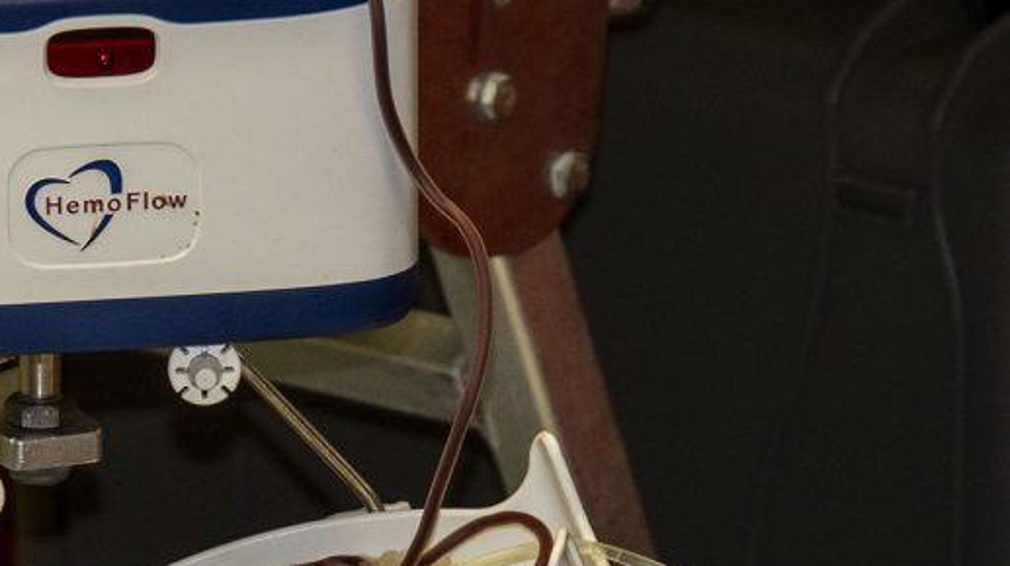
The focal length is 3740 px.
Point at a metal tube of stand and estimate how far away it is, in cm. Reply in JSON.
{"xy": [311, 436], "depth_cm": 122.0}
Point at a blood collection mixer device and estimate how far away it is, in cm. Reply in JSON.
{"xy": [69, 77], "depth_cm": 106.0}
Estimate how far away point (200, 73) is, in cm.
106.3
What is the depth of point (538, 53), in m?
1.31
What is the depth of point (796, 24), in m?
1.56
